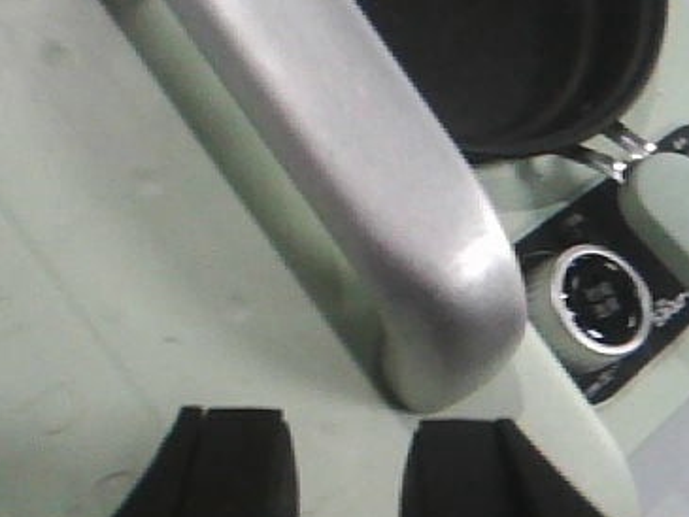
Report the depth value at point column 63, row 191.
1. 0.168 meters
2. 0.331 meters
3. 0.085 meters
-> 1
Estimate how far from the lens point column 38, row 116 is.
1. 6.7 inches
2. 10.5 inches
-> 1
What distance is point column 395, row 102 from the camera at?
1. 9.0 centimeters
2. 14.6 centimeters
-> 2
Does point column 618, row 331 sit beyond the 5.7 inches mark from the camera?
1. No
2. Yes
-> 2
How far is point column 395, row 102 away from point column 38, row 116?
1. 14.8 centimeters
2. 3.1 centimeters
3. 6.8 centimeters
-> 3
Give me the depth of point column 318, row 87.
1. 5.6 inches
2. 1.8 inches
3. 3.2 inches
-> 1
